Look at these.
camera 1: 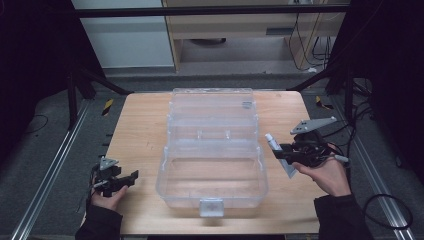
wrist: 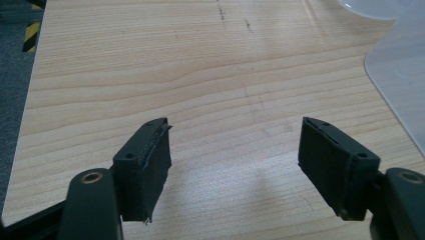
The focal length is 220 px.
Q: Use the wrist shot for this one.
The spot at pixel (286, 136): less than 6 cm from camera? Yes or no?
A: no
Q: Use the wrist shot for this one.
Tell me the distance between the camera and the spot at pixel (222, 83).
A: 16.0 cm
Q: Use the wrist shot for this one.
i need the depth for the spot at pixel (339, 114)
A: 15.2 cm
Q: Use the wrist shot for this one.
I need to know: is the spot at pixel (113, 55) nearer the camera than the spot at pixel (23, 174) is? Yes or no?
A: no
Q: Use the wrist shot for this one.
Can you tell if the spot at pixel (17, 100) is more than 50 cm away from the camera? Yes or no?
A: yes
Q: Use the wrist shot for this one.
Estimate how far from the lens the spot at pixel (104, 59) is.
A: 16.5 cm
